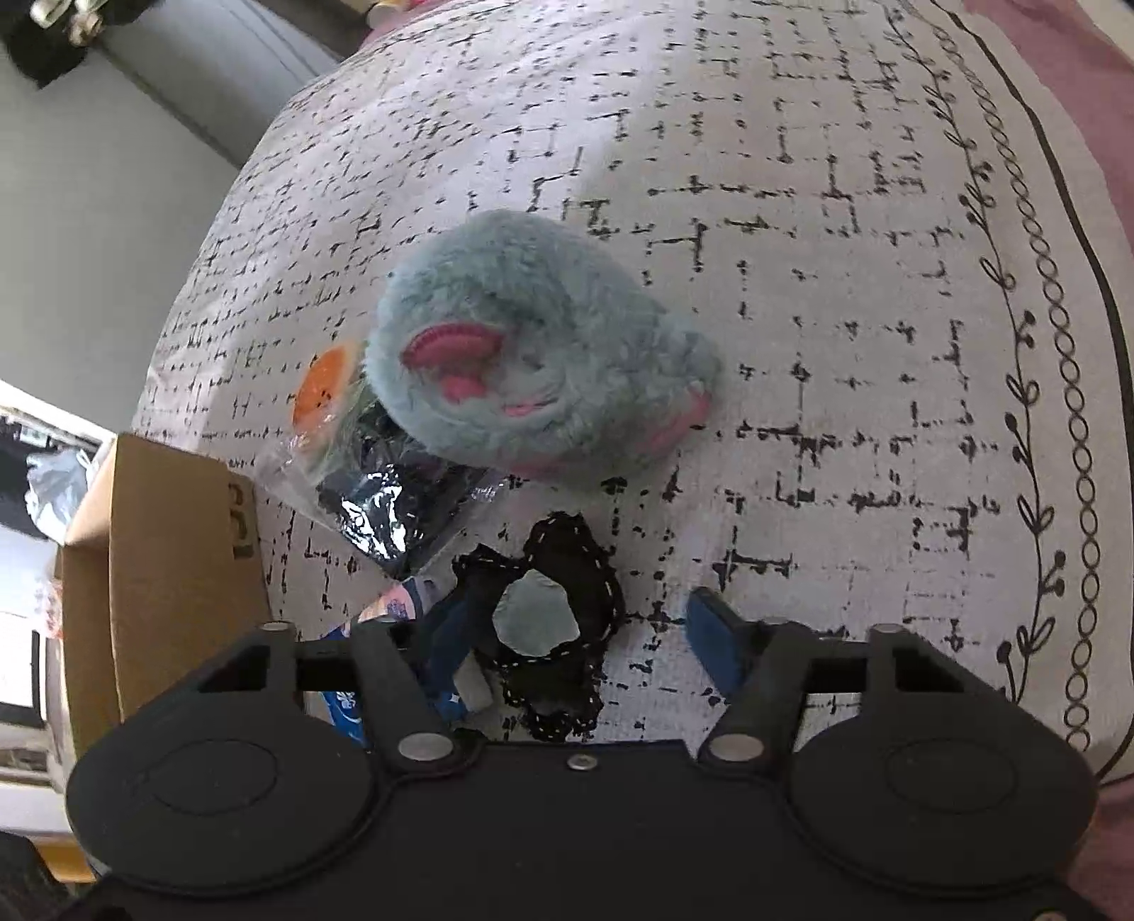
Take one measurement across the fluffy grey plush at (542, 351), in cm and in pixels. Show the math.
Physical span: about 6.8 cm
Edges: (451, 459), (617, 265)
Span in pixels = sqrt((617 - 451)^2 + (459 - 265)^2) = 255 px
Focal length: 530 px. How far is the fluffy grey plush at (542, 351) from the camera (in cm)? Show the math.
Distance from the camera = focal length * physical span / span in pixels = 530 * 6.8 / 255 = 14.1 cm
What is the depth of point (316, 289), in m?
0.301
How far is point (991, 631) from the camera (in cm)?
12.0
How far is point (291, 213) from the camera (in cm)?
37.1
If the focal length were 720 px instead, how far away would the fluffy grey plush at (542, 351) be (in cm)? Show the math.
Distance from the camera = focal length * physical span / span in pixels = 720 * 6.8 / 255 = 19.2 cm
